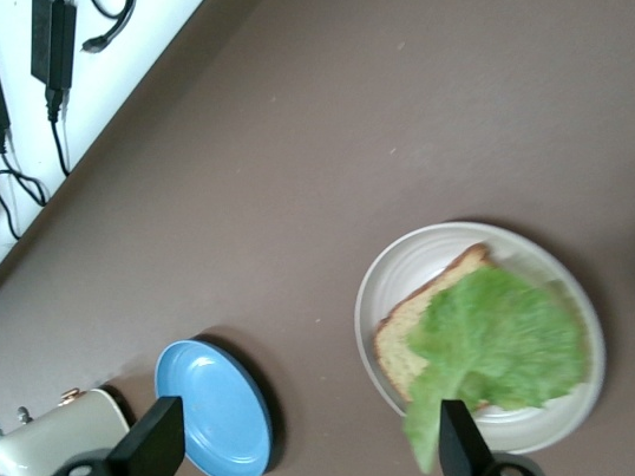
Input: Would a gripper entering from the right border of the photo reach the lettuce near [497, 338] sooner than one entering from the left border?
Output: Yes
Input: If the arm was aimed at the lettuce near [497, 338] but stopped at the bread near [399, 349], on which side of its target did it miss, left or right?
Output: Left
